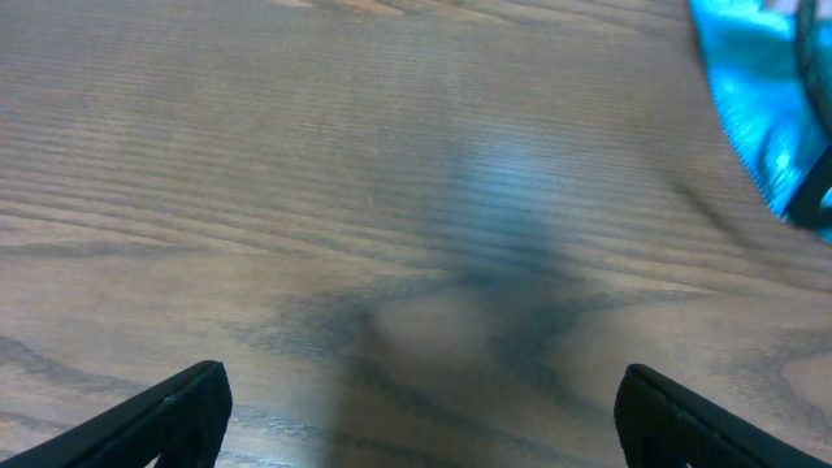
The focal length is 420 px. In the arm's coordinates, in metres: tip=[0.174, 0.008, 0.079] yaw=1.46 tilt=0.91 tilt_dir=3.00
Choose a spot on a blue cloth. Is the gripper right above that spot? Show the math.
Blue cloth: pixel (772, 128)
Where the gripper would land: (408, 409)
Offset right in the image ≈ 0.205 m
Offset up in the image ≈ 0.148 m
Image right, in the arm's axes = (cos(yaw), sin(yaw)) = (cos(1.46), sin(1.46)) = (0.111, 0.994)
Image up, in the arm's axes = (-sin(yaw), cos(yaw)) = (-0.994, 0.111)
Move = offset right × image right + offset up × image up = 0.205 × (0.111, 0.994) + 0.148 × (-0.994, 0.111) = (-0.124, 0.220) m
New position = tip + move = (0.174, 0.008) + (-0.124, 0.220) = (0.050, 0.228) m
Distance to move = √((-0.124)² + 0.220²) = 0.253 m
Lined up (within 0.02 m)? 0.253 ≥ 0.02, so no
